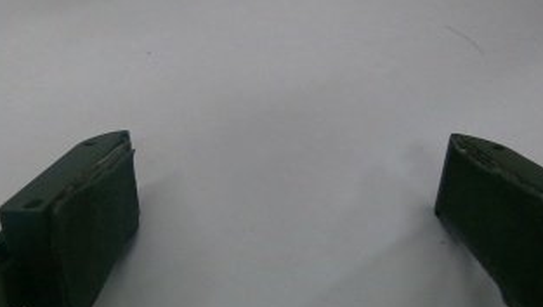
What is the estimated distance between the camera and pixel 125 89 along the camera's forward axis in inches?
5.05

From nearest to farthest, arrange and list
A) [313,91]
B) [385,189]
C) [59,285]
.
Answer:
[59,285] → [385,189] → [313,91]

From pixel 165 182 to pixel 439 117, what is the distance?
0.297 ft

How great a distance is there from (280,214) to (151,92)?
0.062m

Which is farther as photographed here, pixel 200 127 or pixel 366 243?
pixel 200 127

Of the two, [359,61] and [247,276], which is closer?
[247,276]

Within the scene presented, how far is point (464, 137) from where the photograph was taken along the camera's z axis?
8.5 cm

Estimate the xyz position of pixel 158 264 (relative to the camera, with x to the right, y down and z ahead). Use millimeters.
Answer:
(-29, 28, 94)

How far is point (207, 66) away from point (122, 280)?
3.06 inches

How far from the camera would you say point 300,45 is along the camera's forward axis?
5.66 inches

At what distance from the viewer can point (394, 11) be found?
15.8 cm

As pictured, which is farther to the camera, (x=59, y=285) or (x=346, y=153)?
(x=346, y=153)

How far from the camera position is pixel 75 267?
0.211ft

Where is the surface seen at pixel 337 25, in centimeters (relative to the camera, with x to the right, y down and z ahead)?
(2.6, -5.1, 15.2)

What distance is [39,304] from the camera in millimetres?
61

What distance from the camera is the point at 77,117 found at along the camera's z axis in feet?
0.396

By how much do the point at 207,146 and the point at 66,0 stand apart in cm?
9.8

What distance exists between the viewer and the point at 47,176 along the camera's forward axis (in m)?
0.068

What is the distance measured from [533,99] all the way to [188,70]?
0.397 ft

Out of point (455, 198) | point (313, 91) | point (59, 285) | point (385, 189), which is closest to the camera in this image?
point (59, 285)

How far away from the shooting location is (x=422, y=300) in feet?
0.301

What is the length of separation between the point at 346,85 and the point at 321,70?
1.1 centimetres

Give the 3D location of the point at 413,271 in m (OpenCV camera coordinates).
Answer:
(0.036, 0.030, 0.096)
